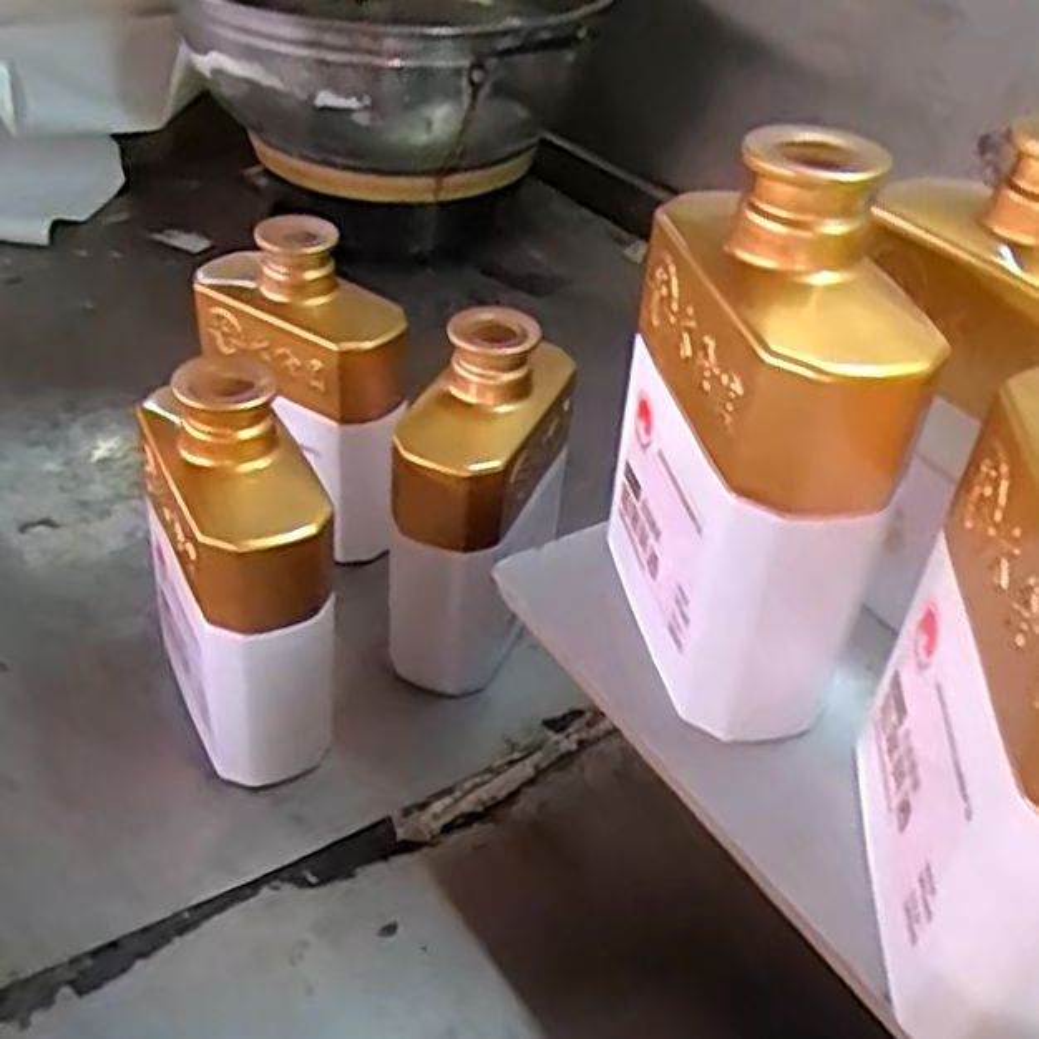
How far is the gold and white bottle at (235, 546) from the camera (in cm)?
43.2
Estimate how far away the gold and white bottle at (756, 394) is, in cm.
31.7
